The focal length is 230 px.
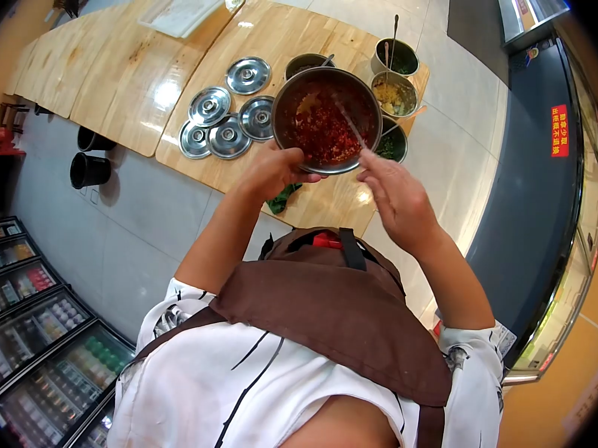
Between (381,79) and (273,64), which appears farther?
(273,64)

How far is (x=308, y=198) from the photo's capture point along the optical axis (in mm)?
712

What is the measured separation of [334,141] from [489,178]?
5.763 feet

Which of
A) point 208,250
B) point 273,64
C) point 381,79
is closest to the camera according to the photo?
point 208,250

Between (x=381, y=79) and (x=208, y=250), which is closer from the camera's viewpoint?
(x=208, y=250)

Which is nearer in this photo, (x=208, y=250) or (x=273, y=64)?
(x=208, y=250)

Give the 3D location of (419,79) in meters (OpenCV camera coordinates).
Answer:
(0.453, -0.536, 0.648)

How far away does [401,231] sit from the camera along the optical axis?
234mm

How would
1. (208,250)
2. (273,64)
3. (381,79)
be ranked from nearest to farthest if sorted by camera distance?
(208,250) < (381,79) < (273,64)

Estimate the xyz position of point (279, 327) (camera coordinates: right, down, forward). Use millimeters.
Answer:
(-16, 86, 179)

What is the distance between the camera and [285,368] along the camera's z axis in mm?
161

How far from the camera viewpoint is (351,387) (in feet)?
0.418

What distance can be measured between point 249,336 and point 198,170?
26.18 inches

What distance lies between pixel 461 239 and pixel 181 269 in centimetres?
169.4

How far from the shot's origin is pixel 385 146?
667mm

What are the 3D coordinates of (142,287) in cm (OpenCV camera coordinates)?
(-92.8, 38.2, 110.4)

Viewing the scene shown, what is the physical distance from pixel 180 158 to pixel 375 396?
80.8 cm

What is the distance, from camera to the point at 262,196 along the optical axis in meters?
0.312

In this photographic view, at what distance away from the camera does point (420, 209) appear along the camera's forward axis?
21.9cm

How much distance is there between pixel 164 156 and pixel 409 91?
861 millimetres

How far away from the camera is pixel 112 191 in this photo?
1227 mm

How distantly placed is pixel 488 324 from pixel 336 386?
27.4 cm

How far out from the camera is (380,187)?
9.40 inches
